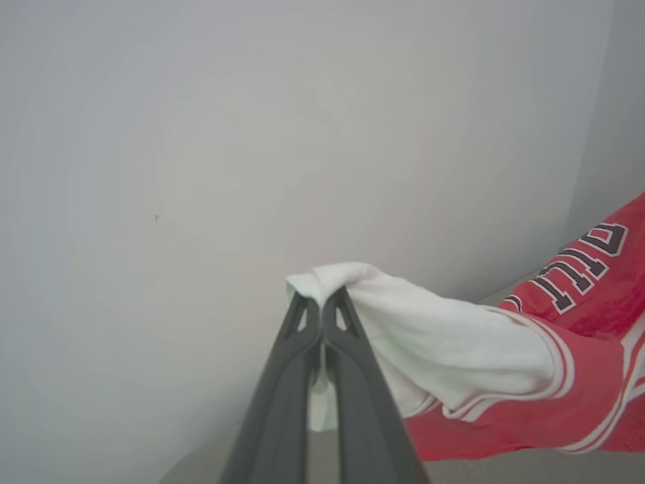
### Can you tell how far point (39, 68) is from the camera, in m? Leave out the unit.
0.269

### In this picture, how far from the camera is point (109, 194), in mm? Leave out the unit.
347

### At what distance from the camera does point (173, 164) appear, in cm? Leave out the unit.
35.2

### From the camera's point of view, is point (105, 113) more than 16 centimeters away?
yes

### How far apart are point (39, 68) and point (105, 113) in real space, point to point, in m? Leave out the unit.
0.059

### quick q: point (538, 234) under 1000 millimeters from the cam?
yes

